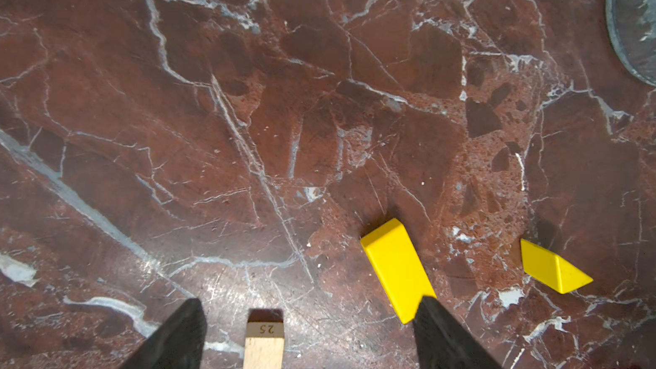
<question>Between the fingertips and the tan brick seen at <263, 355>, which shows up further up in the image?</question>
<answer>The fingertips</answer>
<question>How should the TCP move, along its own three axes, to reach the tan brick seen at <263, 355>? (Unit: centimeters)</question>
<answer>Left by 3.0 centimeters, down by 9.9 centimeters, forward by 4.2 centimeters</answer>
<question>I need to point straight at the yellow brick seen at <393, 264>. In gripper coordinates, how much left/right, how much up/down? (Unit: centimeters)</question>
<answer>Right by 5.4 centimeters, down by 5.5 centimeters</answer>
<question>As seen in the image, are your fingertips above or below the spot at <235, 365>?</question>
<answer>Above</answer>
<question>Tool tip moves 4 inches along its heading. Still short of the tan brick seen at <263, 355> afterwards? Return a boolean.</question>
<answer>False</answer>
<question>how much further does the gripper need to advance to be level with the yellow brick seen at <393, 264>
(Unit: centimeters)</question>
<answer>7.1 centimeters</answer>
